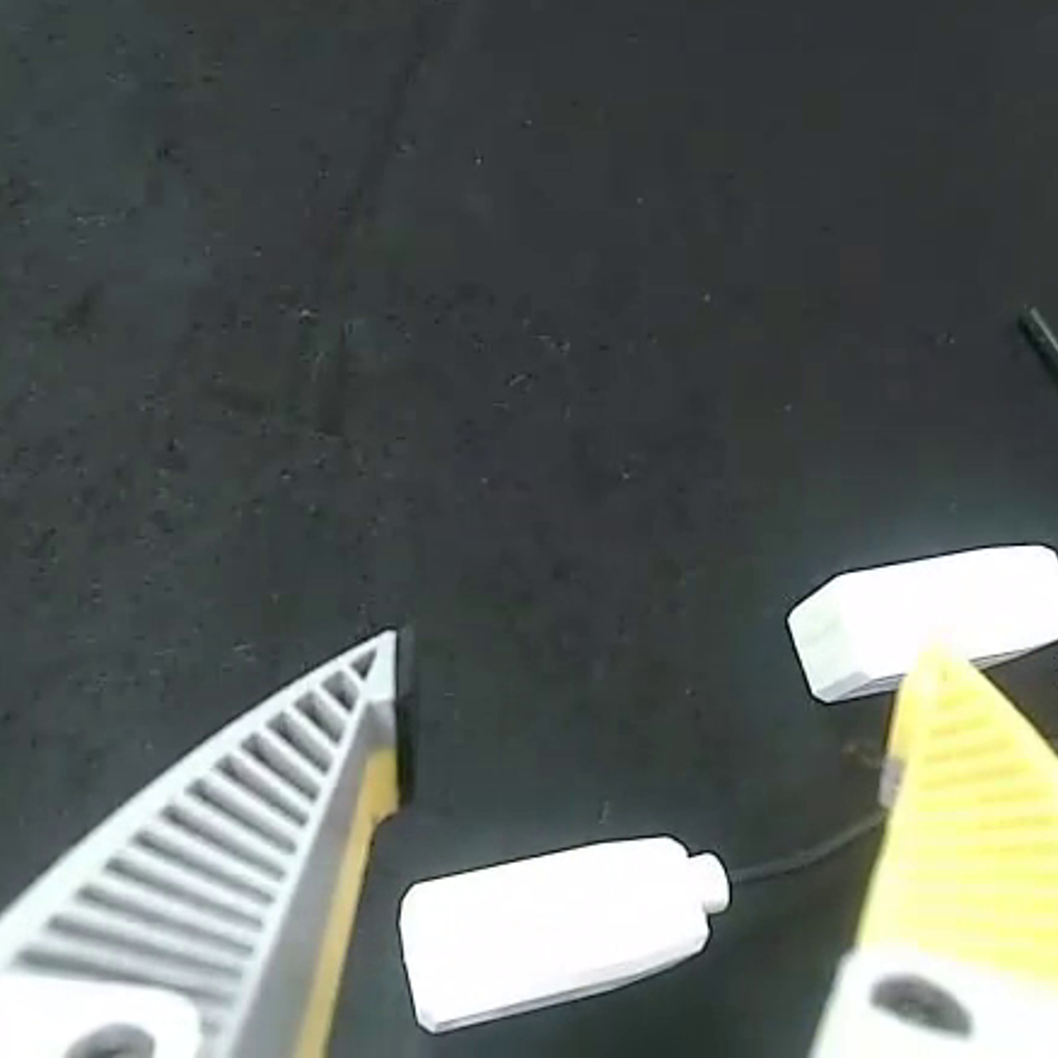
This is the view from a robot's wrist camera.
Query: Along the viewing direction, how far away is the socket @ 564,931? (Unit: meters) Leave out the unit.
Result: 0.173
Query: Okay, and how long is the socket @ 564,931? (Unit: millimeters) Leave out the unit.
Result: 57
